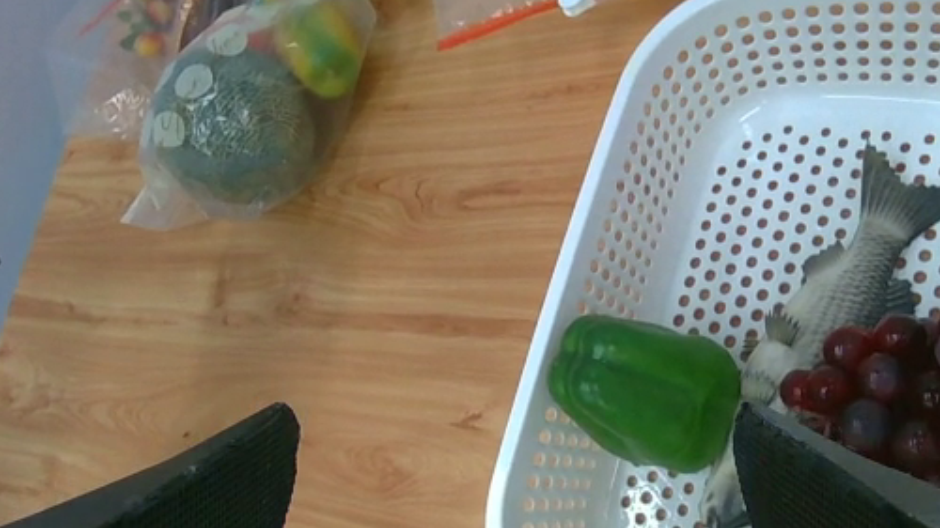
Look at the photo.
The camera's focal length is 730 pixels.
Direction check: does moving the white perforated plastic basket located at column 831, row 111 to the dull grey-green bumpy ball located at column 241, row 128 mean going left or right in the image? Left.
Advancing 10 inches: do the gripper fingertips pass the dull grey-green bumpy ball located at column 241, row 128? Write 1 for yes and 0 for no. 0
